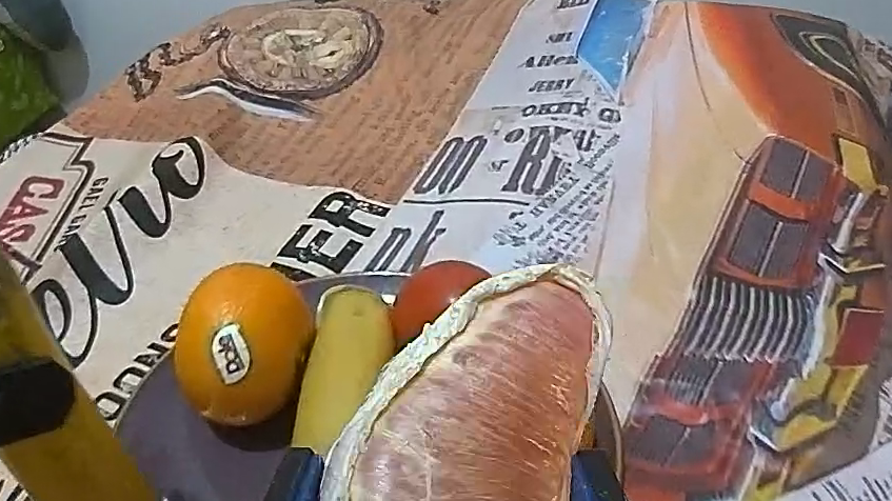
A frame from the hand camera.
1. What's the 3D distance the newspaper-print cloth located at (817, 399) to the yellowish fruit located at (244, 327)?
22.0 centimeters
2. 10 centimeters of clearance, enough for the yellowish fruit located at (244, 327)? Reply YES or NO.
YES
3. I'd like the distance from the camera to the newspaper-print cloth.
22.6 centimeters
